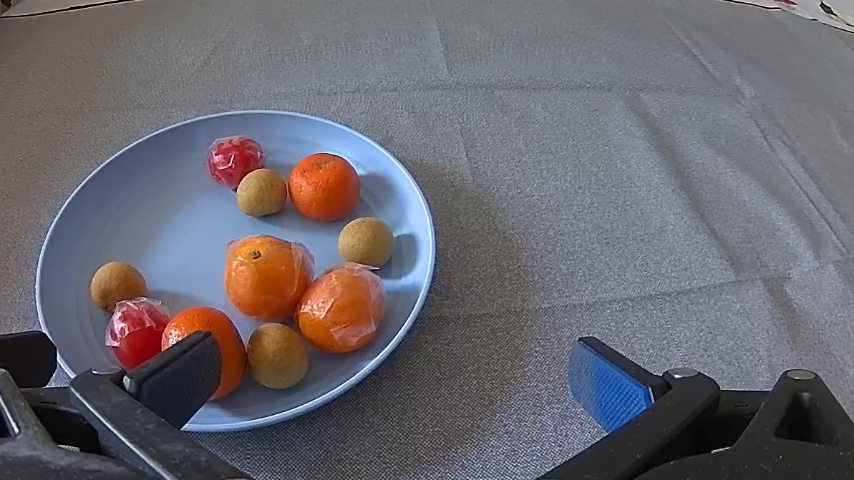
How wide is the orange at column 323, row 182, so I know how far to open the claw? 0.036 meters
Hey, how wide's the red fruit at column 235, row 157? 0.031 meters
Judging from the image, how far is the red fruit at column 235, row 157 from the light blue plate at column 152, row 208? 0.057 meters
